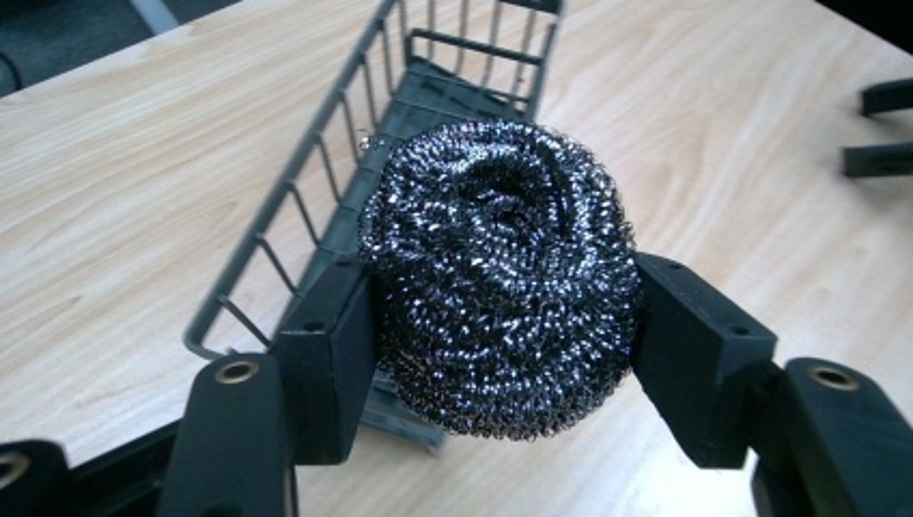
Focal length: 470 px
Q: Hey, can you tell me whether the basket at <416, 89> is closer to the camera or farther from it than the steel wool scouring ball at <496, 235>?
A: farther
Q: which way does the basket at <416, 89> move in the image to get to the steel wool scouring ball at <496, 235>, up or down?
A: down
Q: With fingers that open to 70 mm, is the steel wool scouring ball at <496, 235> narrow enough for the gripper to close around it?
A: yes
